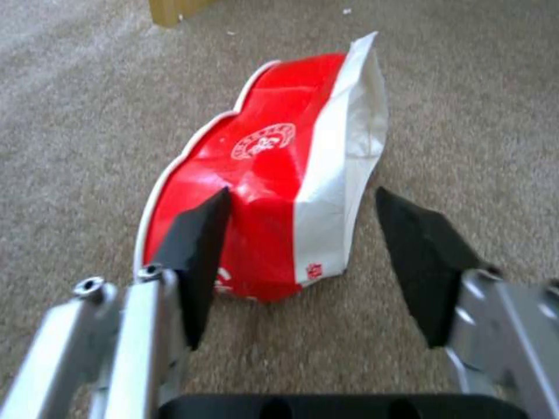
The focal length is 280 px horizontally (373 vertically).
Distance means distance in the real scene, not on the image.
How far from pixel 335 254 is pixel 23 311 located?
164 millimetres

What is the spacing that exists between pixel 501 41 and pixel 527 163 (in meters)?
0.165

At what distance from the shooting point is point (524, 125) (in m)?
0.232

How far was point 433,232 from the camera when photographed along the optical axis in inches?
3.64

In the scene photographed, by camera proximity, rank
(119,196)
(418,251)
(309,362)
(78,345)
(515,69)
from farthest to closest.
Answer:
(515,69) → (119,196) → (309,362) → (418,251) → (78,345)

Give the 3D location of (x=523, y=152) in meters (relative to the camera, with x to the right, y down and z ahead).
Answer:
(0.187, -0.032, 0.215)

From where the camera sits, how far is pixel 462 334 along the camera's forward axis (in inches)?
3.12

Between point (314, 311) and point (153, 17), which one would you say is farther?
point (153, 17)

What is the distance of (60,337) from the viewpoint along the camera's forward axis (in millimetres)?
63

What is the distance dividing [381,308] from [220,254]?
88mm

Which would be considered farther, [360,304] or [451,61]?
[451,61]

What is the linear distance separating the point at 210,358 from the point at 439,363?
0.110 m

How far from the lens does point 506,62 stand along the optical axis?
286 millimetres

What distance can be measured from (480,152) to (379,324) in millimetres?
145

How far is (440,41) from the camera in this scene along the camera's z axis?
0.306 m

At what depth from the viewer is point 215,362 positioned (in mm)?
133

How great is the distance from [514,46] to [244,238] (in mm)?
355

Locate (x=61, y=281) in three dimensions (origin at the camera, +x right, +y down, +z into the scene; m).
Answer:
(-0.123, 0.031, 0.157)

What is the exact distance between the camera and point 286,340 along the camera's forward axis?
13.9 centimetres

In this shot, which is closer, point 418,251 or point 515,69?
point 418,251

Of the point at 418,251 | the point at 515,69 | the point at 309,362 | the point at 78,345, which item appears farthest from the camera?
the point at 515,69

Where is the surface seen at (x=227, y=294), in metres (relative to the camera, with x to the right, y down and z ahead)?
(-0.028, 0.034, 0.150)

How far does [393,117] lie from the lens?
23.1cm
